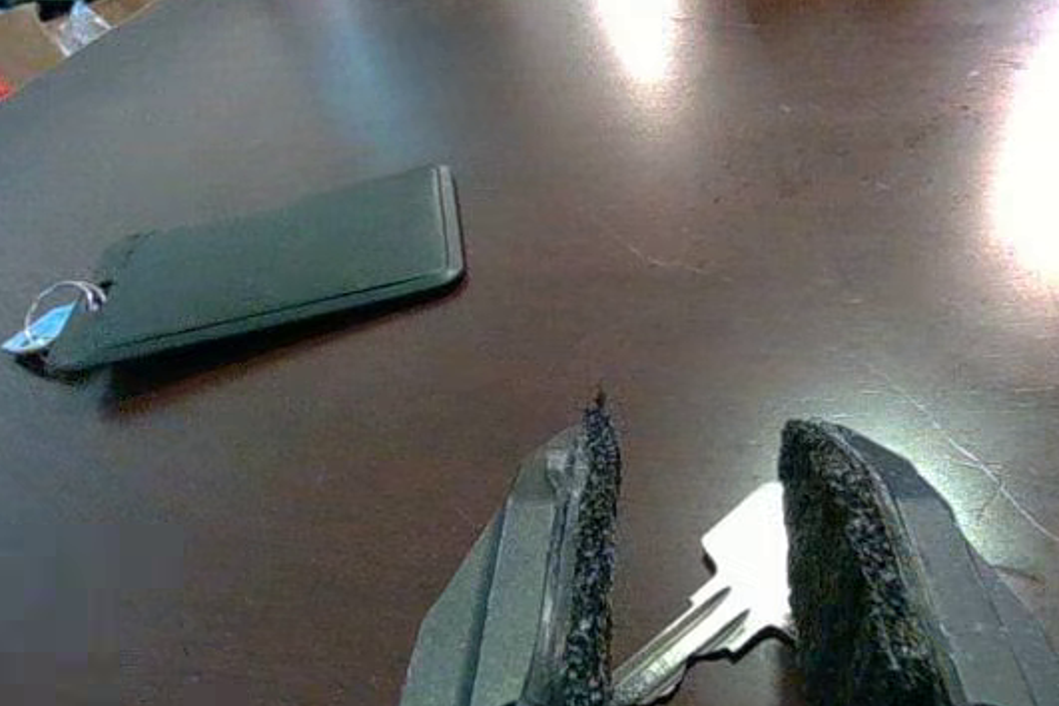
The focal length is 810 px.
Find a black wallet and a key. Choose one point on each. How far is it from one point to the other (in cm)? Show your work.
Black wallet: pixel (260, 264), depth ≈ 22.6 cm
Key: pixel (724, 603), depth ≈ 13.0 cm
Offset across the image ≈ 13.6 cm
Depth offset = 22.6 - 13.0 = 9.6 cm
Distance = √(offset across the image² + depth offset²) = √(13.6² + 9.6²) = 16.6 cm
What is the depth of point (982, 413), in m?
0.148
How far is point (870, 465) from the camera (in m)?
0.092
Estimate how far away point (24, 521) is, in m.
0.182
